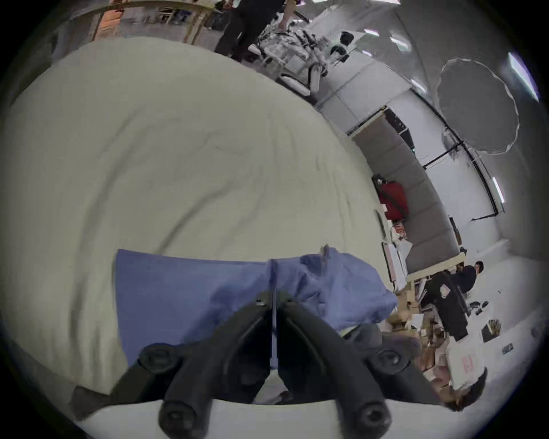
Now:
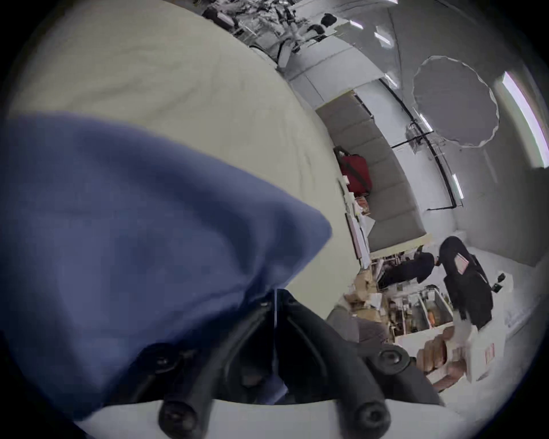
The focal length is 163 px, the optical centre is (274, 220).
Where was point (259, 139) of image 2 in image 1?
[313, 204]
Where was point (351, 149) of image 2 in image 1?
[388, 175]
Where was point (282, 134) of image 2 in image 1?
[328, 189]
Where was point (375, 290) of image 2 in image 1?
[418, 310]
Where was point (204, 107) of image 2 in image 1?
[279, 192]
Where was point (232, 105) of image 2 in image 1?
[293, 180]
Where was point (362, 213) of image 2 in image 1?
[399, 238]
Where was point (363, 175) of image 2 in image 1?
[400, 201]
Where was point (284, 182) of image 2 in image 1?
[331, 234]
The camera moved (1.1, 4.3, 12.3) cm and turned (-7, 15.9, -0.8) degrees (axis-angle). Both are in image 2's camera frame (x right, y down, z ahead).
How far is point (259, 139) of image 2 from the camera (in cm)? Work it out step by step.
Same point in image 1: (313, 204)
Lens distortion: too large to triangulate
Depth ≈ 21.9 cm
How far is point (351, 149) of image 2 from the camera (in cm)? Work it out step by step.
Same point in image 1: (388, 175)
Lens distortion: too large to triangulate
Depth ≈ 89.3 cm
